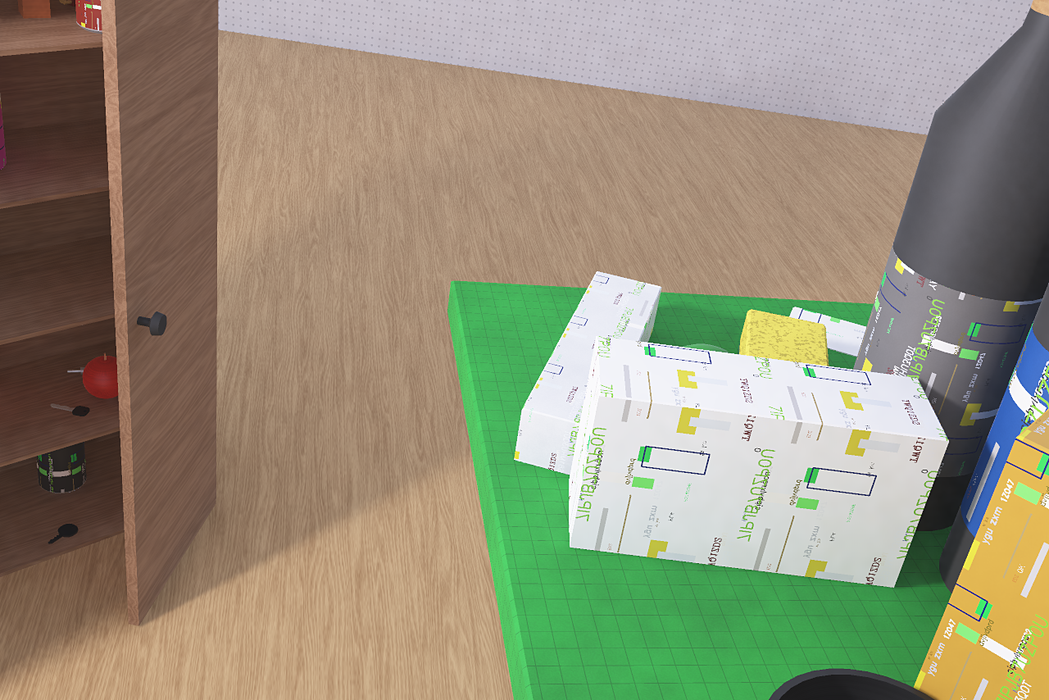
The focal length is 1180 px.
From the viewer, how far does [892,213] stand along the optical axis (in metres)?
3.19

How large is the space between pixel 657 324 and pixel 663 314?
0.059 feet

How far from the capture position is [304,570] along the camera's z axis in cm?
166.5

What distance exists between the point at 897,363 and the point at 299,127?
8.801 ft

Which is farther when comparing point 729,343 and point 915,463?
point 729,343

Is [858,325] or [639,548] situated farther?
[858,325]

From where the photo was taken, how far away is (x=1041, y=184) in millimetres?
592

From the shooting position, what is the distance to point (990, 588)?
406 millimetres

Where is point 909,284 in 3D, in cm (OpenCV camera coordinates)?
(21.0, -3.6, 64.7)

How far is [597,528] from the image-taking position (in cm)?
63.7

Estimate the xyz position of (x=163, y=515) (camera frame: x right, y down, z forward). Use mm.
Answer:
(-470, 216, 1543)

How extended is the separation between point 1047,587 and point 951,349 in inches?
10.59

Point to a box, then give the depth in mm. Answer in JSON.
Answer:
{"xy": [751, 462], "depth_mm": 613}

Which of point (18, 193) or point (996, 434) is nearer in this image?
point (996, 434)

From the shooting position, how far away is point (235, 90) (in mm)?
3332

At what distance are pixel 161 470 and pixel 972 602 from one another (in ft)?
4.11

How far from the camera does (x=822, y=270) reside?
2.80m

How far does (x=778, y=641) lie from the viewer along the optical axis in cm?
60.3
